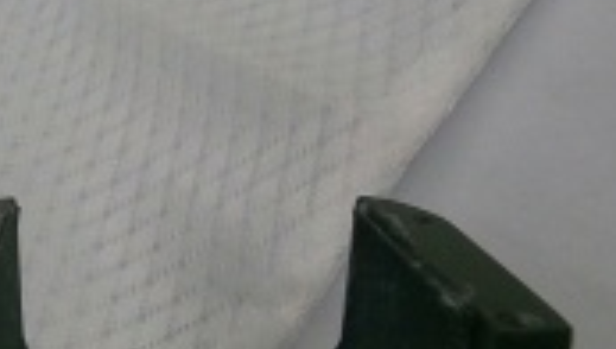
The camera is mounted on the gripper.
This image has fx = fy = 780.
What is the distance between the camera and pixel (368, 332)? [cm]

Roughly 10.1cm from the viewpoint.

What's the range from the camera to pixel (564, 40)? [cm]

18.0cm from the camera.

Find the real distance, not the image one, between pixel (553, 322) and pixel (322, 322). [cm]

roughly 7.7cm

